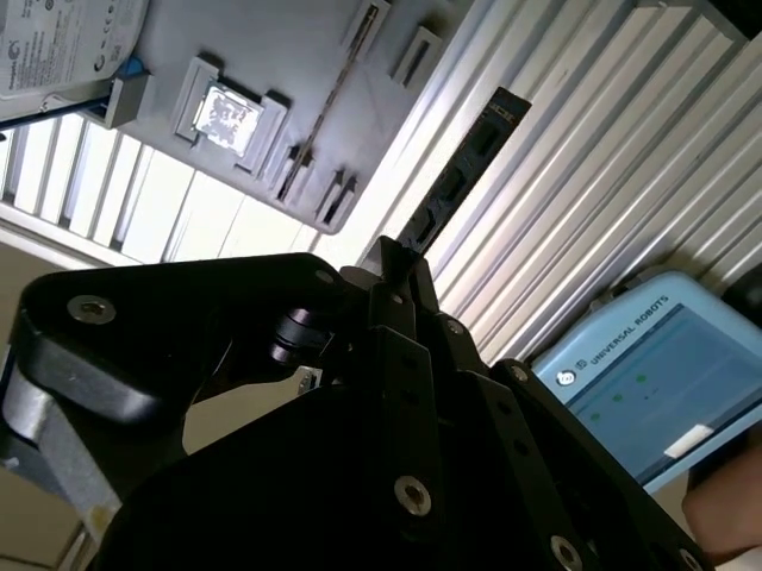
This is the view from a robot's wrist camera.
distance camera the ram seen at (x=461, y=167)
139 millimetres.
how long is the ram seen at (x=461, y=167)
54 millimetres.
